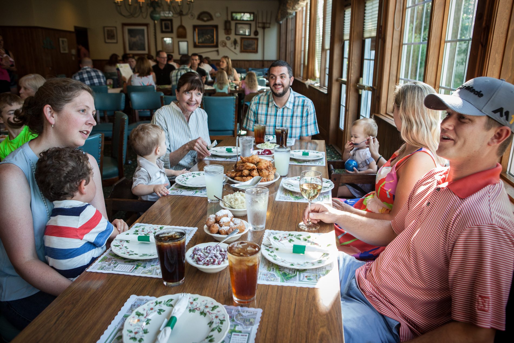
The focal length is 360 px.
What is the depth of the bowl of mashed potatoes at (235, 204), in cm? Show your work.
Opposite edges: (219, 203), (246, 203)
Real size: about 11.0 cm
Apparent size = 246 - 219 = 27 px
Depth = focal length * real size / apparent size = 360 * 11.0 / 27 = 146.7 cm
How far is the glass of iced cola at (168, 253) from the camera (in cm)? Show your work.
Opposite edges: (170, 228), (170, 286)
Real size: about 15.9 cm
Apparent size = 286 - 228 = 58 px
Depth = focal length * real size / apparent size = 360 * 15.9 / 58 = 98.7 cm
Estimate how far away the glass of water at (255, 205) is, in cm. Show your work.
Opposite edges: (256, 185), (255, 230)
Real size: about 16.3 cm
Apparent size = sqrt((256 - 255)^2 + (230 - 185)^2) = 45 px
Depth = focal length * real size / apparent size = 360 * 16.3 / 45 = 130.4 cm
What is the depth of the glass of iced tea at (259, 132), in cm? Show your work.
Opposite edges: (258, 123), (258, 144)
Real size: about 15.5 cm
Apparent size = 144 - 123 = 21 px
Depth = focal length * real size / apparent size = 360 * 15.5 / 21 = 265.7 cm
